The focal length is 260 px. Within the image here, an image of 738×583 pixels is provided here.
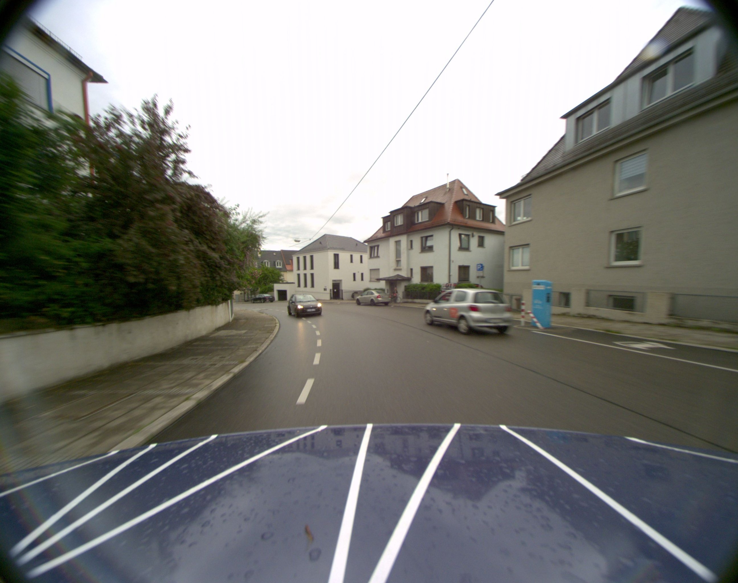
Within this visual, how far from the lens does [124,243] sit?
4560 mm

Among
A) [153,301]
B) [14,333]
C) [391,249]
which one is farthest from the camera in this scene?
[391,249]

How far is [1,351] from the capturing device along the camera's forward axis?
3.55 metres

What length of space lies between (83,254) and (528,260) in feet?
63.2

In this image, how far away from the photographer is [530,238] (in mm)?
15885

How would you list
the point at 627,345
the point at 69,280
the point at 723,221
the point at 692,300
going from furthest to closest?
the point at 692,300
the point at 723,221
the point at 627,345
the point at 69,280

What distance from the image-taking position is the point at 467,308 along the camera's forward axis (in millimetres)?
8087

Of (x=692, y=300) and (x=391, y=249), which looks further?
(x=391, y=249)

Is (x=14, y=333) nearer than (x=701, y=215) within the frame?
Yes

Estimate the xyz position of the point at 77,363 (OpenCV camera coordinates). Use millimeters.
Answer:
(-5165, 1209, 4559)

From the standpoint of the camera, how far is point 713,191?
8463mm

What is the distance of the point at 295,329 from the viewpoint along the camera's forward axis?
11.9m

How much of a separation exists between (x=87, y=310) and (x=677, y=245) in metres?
17.1

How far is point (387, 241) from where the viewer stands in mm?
30910

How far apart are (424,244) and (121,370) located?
2416 cm

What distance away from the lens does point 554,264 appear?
14.3 metres

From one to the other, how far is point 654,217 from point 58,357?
1752 centimetres

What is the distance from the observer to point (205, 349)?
7719mm

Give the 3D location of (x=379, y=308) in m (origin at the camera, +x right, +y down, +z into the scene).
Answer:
(0.74, 1.16, 21.21)

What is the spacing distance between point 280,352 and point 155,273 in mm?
3710

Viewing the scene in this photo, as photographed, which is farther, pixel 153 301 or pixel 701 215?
pixel 701 215

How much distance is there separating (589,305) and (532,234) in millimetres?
5713

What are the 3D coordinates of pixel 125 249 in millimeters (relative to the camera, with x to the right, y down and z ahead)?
(-4206, -770, 4455)
